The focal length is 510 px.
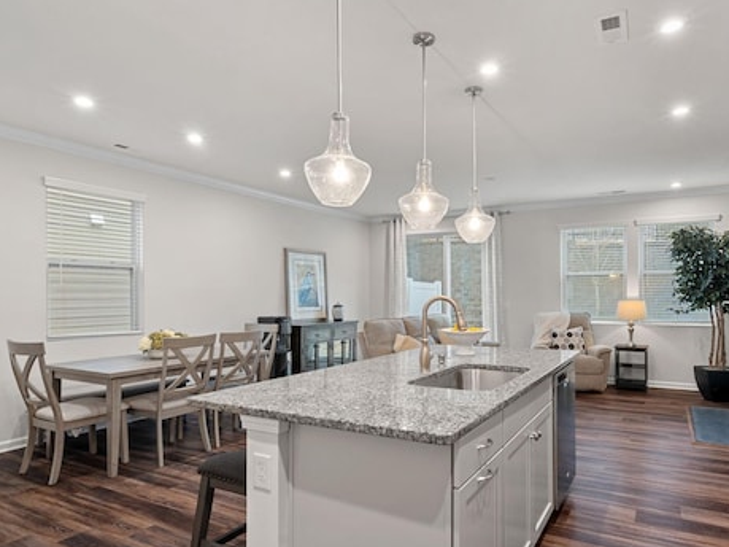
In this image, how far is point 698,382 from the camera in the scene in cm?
576

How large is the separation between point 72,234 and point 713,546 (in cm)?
528

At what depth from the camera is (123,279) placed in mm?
5208

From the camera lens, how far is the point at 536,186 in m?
6.36

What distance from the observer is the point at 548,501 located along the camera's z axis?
2687mm

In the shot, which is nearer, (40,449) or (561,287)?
(40,449)

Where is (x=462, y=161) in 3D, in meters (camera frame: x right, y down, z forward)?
(1.01, -1.14, 5.14)

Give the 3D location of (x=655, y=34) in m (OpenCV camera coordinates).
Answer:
(1.51, -1.24, 2.56)

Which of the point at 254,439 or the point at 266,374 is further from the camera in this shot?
the point at 266,374

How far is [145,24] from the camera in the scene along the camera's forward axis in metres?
2.65

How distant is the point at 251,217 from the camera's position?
661 centimetres

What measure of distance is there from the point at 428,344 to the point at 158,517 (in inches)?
73.8

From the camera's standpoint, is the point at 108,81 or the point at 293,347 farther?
the point at 293,347

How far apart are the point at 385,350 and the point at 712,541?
14.1ft

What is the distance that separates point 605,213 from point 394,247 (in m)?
3.29

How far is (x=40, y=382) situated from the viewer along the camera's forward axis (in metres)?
4.55

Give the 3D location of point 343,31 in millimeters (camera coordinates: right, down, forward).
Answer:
(-98, -1231, 2636)

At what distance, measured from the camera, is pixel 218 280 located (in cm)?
610

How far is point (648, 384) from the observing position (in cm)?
662

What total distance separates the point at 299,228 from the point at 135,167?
2491mm

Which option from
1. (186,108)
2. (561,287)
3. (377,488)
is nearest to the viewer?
(377,488)

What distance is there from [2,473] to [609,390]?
643 centimetres

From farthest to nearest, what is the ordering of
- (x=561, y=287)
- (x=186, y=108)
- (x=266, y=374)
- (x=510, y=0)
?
(x=561, y=287) → (x=266, y=374) → (x=186, y=108) → (x=510, y=0)
